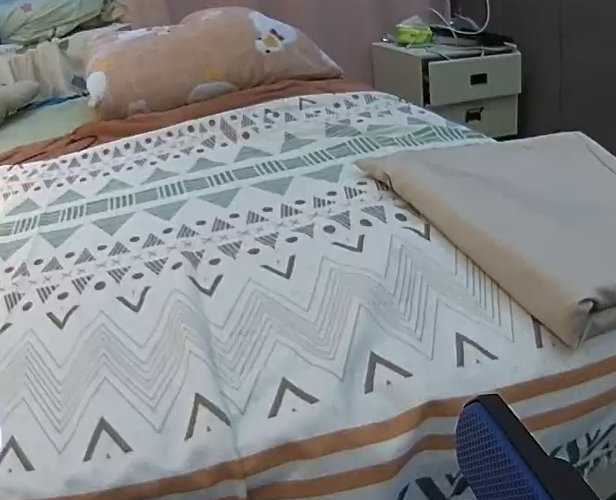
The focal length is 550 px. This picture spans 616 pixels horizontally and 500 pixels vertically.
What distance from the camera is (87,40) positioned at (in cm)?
186.9

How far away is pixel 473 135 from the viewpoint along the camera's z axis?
97.5 centimetres

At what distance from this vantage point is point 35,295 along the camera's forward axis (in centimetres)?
61.7

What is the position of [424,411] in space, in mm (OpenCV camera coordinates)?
(97, 130, 426)

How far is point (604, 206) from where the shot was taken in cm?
61.1

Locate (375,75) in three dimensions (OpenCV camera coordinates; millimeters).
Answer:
(279, -682, 2082)

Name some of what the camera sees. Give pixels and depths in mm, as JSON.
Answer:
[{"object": "nightstand", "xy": [449, 78], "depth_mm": 1780}]

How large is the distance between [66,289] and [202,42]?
98.4cm

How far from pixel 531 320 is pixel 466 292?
7.9 centimetres

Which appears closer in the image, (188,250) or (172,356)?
(172,356)

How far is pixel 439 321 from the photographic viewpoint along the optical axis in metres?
0.52

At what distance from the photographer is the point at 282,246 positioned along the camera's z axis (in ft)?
2.17

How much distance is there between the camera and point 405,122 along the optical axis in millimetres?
1046

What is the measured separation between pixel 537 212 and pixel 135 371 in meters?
0.47

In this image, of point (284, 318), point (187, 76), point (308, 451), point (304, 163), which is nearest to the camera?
point (308, 451)

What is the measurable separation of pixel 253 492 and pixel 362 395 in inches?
4.64

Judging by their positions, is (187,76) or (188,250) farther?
(187,76)

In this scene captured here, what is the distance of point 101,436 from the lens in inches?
16.29
